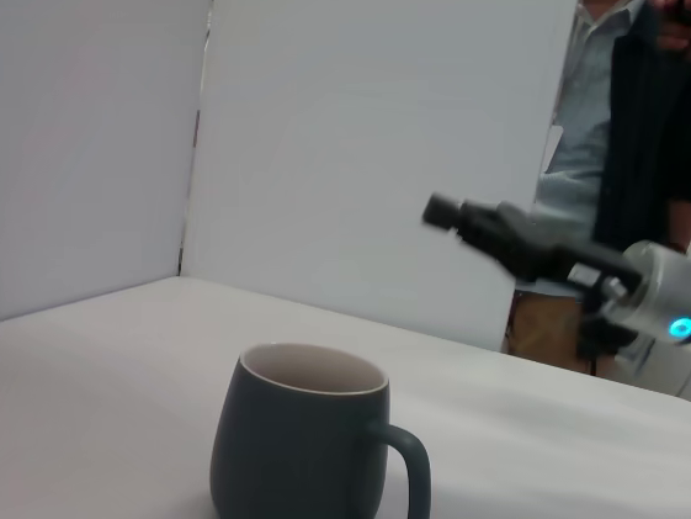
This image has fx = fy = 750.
| more distant of pixel (399, 44) / pixel (142, 418) | pixel (399, 44) |
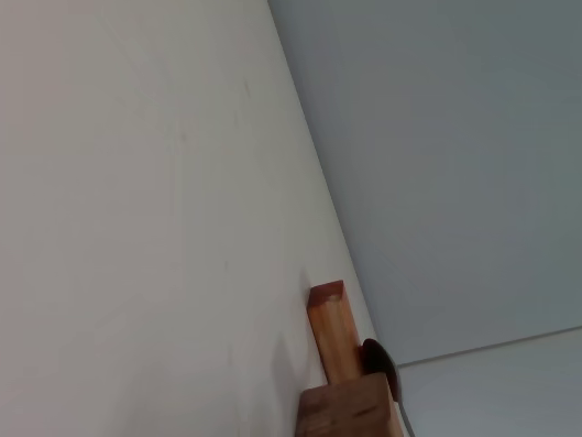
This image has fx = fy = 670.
| more distant of pixel (92, 55) / the pink spoon at (377, 358) | the pink spoon at (377, 358) |
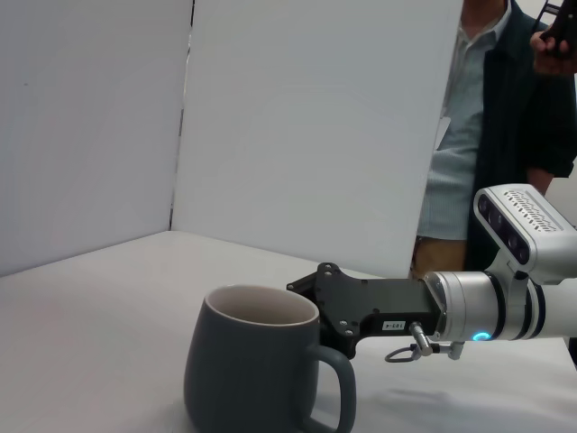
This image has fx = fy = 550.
| more distant of pixel (388, 271) / pixel (66, 282) | pixel (388, 271) |
